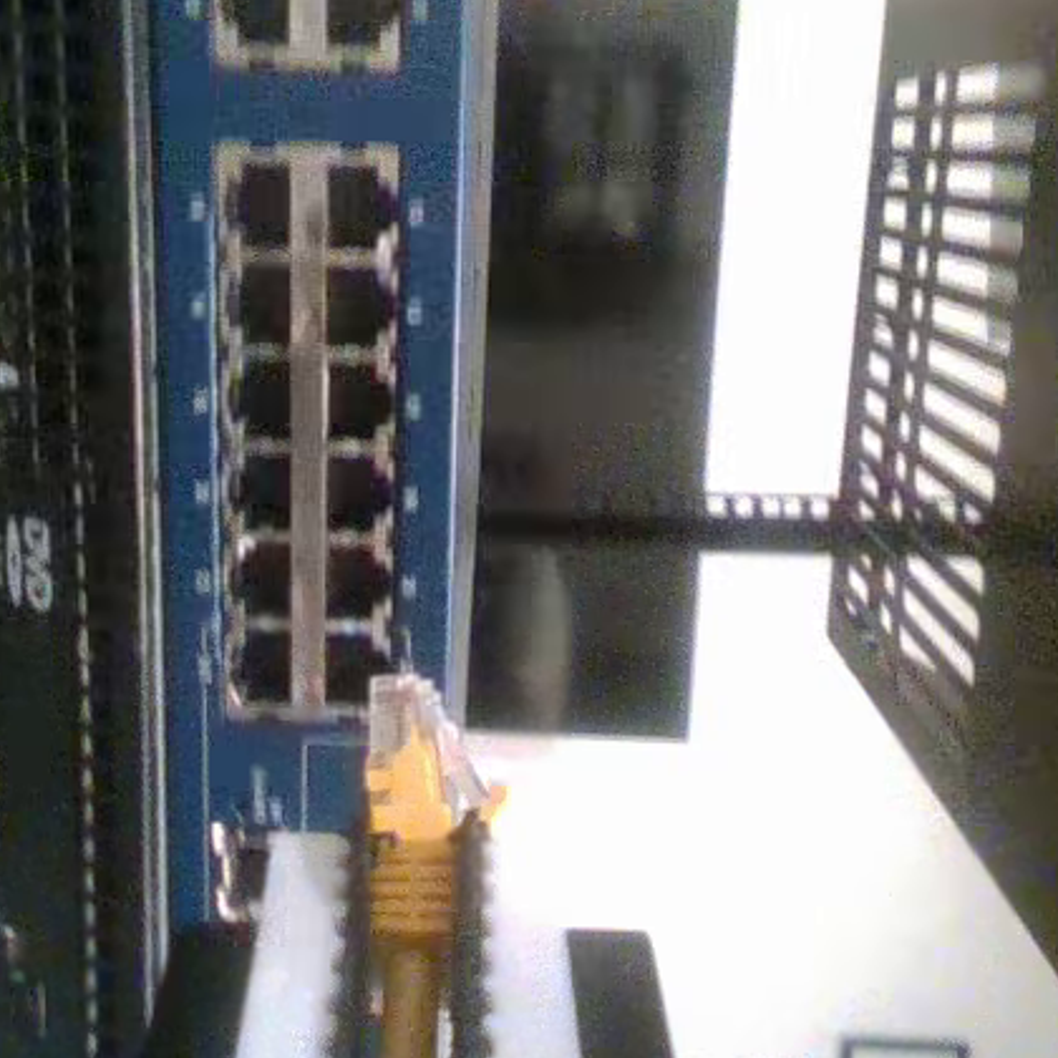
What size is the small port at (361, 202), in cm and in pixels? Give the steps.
Actual size: about 1.1 cm
Endpoints: (361, 167), (361, 245)
Size in the image = 245 - 167 = 78 px
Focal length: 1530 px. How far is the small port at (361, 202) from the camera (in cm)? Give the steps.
Distance = focal length * actual size / size in the image = 1530 * 1.1 / 78 = 21.6 cm
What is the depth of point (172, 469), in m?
0.228
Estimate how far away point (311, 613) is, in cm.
23.4
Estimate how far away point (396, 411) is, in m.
0.226
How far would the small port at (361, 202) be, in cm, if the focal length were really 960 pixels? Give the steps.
Distance = focal length * actual size / size in the image = 960 * 1.1 / 78 = 13.5 cm
